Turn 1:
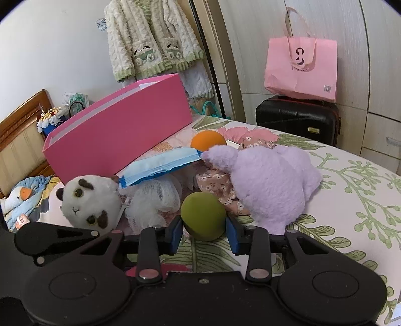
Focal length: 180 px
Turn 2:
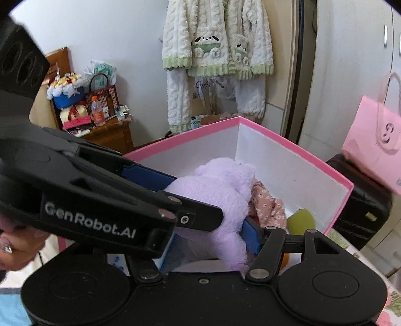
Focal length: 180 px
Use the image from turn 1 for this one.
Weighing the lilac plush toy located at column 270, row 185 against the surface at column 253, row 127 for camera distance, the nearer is the lilac plush toy located at column 270, row 185.
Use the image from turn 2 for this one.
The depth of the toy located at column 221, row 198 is 13.9 cm.
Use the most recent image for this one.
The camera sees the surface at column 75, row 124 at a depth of 84.4 cm.
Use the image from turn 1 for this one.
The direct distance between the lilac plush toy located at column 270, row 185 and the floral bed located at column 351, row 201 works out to 10.4 cm.
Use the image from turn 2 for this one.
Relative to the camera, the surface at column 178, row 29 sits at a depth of 57.1 cm.
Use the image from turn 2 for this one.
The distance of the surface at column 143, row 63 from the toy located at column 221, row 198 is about 134.8 cm.
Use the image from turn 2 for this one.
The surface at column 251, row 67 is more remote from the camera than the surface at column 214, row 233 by 66.1 cm.
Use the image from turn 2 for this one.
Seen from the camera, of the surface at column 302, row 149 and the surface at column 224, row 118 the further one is the surface at column 224, row 118.
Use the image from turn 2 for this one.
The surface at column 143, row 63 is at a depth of 110.5 cm.
